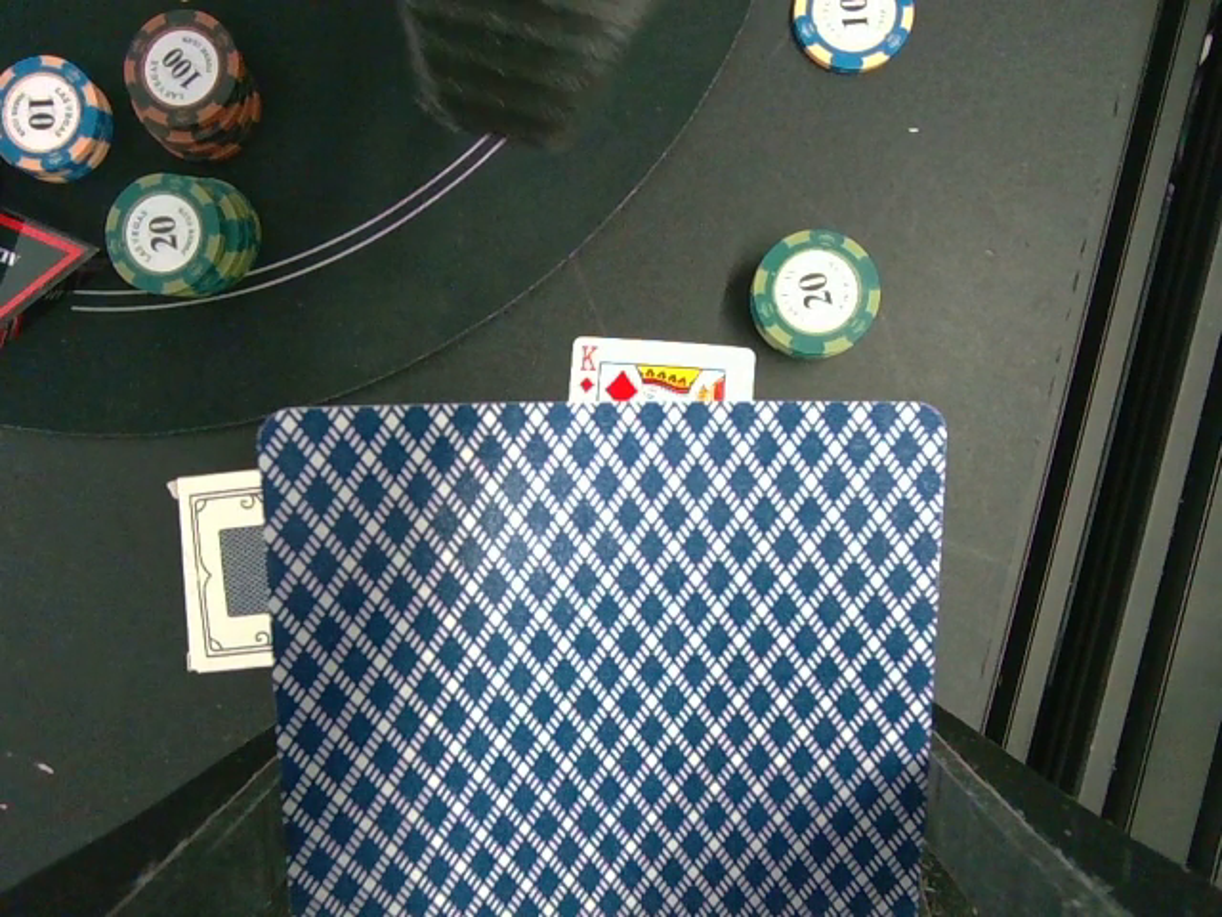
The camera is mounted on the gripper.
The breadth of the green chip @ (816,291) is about 4.0 cm.
